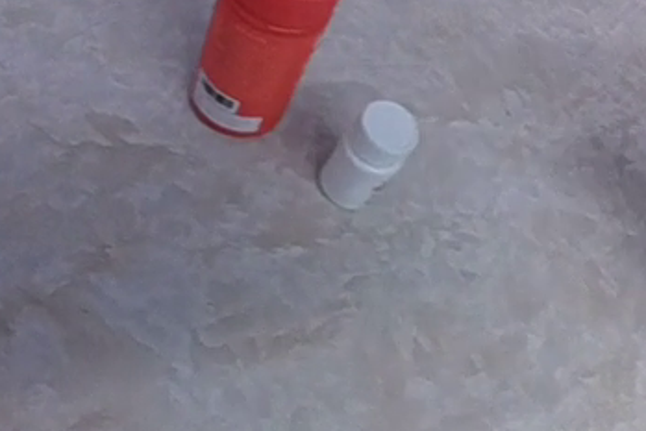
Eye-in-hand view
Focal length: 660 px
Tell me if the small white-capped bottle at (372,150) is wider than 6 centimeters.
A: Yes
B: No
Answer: B
